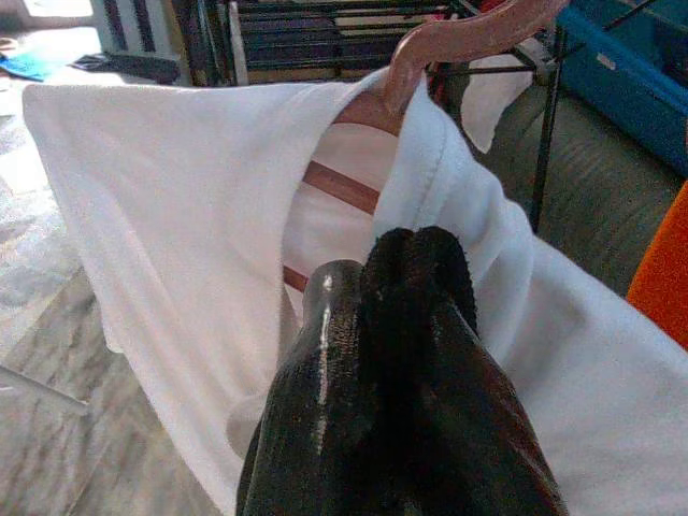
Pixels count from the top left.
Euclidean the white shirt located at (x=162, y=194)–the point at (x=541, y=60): 76.0 cm.
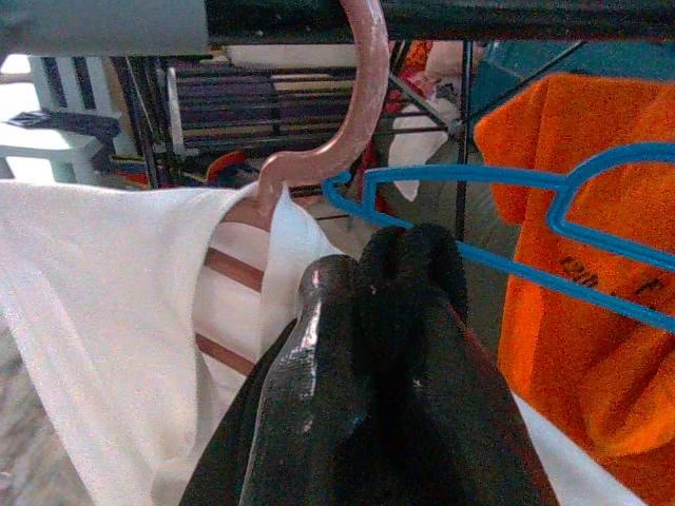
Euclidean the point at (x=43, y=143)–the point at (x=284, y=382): 120.6 cm.
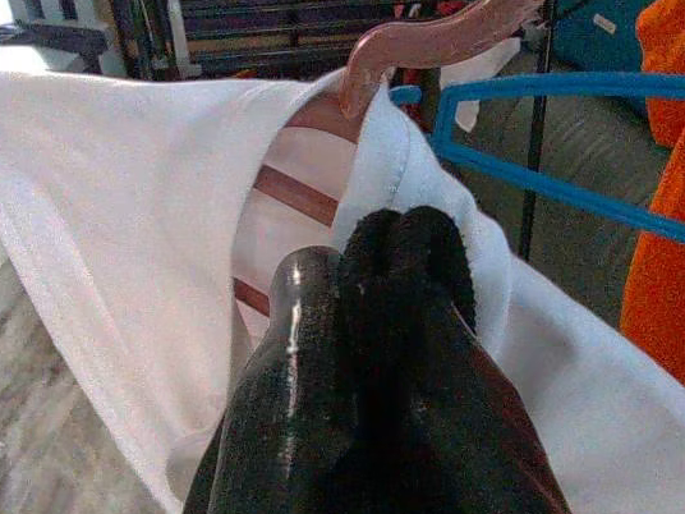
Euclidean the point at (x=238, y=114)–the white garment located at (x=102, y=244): 8.6 cm.
